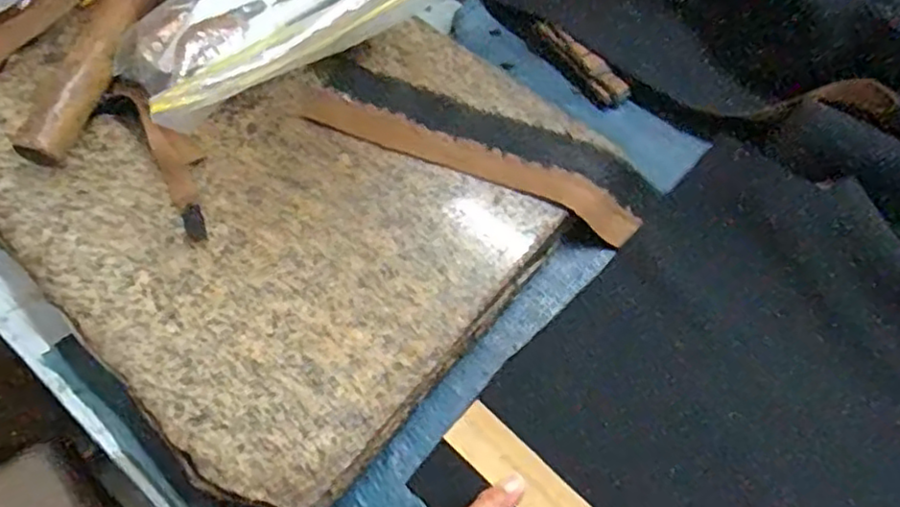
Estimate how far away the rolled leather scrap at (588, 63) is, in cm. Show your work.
Edge pixels: (538, 20), (621, 103)
Real span ≈ 7.4 cm
Span in pixels = √((621 - 538)² + (103 - 20)²) = 117 px
Focal length ≈ 680 px
Distance from the camera = focal length · real span / span in pixels = 680 · 7.4 / 117 = 43.0 cm
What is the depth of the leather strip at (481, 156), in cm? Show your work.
Edge pixels: (318, 65), (649, 203)
Real span ≈ 20.4 cm
Span in pixels = √((649 - 318)² + (203 - 65)²) = 359 px
Distance from the camera = focal length · real span / span in pixels = 680 · 20.4 / 359 = 38.6 cm
